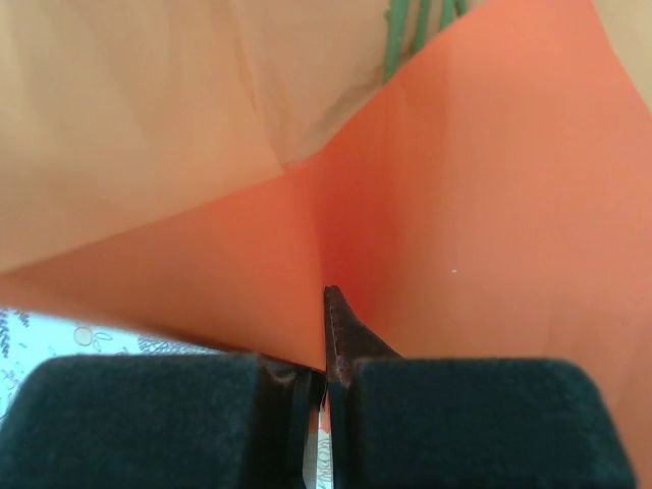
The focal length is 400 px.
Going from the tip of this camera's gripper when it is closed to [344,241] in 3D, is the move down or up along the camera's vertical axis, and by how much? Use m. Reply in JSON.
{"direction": "up", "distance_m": 0.020}

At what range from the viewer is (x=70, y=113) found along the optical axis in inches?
8.29

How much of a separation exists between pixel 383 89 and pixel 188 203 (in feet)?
0.372

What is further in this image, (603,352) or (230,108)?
(230,108)

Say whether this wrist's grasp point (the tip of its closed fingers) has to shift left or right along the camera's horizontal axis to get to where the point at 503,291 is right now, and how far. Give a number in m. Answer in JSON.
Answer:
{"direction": "right", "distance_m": 0.081}

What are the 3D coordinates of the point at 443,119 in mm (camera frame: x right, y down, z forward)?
(52, -56, 180)

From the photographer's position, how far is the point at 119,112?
0.209 m

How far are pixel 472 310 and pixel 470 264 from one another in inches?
0.83

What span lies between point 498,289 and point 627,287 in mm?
54

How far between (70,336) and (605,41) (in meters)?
0.291

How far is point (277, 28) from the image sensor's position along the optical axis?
19.2 cm

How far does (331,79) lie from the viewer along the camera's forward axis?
0.193 metres

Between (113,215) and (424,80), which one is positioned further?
(113,215)

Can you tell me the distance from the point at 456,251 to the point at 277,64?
124 millimetres

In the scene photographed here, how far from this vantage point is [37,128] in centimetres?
21.1

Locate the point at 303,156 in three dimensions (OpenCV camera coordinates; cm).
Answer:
(-1.2, -4.3, 19.9)

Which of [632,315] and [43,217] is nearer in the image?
[632,315]

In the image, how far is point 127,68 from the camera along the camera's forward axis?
0.676ft

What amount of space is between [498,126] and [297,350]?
0.475 ft

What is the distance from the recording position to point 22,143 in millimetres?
211

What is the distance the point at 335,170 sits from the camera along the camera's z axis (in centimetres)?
19.3

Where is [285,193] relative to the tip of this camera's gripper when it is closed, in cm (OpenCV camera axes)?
(-1.9, -4.4, 5.1)

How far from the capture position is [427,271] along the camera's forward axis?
18.5 centimetres

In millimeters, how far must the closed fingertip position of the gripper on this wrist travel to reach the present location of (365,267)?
45

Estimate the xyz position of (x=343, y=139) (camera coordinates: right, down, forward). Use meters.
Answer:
(0.008, -0.050, 0.192)
